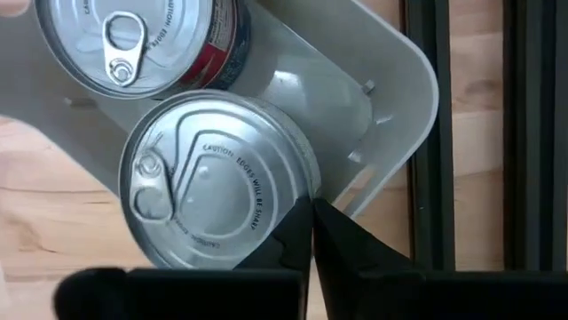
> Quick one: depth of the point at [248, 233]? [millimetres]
118 mm
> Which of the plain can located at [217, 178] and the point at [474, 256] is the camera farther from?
The point at [474, 256]
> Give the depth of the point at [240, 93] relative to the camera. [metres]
0.186 m
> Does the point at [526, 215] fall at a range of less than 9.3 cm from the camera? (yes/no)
No
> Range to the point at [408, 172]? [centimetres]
18.1 cm
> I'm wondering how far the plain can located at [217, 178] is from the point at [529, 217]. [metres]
0.171 m
